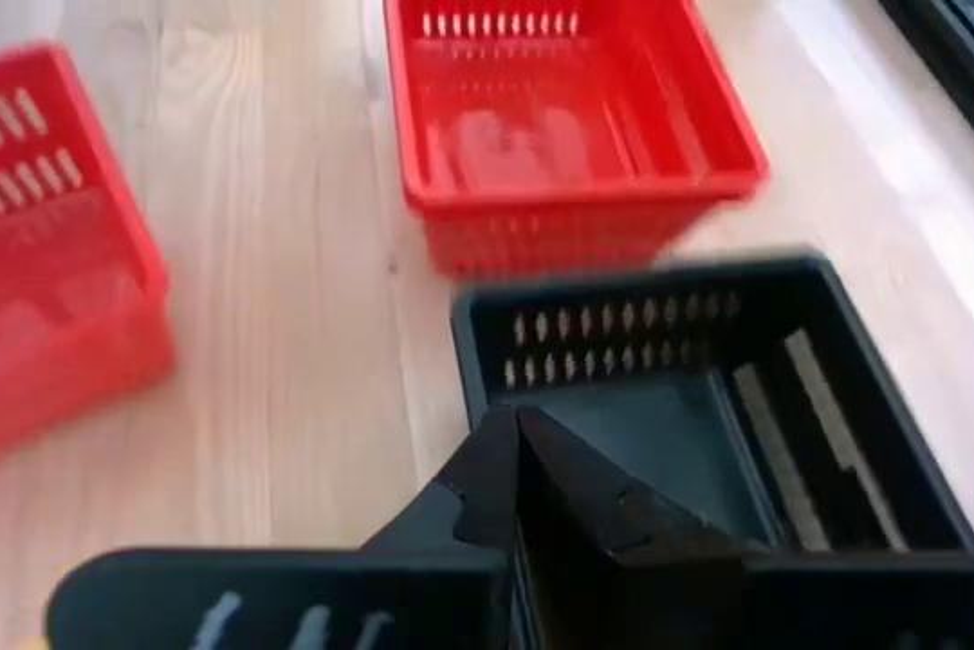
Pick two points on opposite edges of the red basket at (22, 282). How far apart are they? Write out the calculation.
Actual size ≈ 12.1 cm
Edge pixels: (24, 49), (24, 434)
Size in the image = 434 - 49 = 385 px
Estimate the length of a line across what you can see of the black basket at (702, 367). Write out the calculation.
Actual size ≈ 11.3 cm
Edge pixels: (468, 403), (902, 403)
Size in the image = 902 - 468 = 434 px
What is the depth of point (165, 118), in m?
0.249
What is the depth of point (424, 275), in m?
0.221
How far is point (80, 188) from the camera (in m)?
0.220
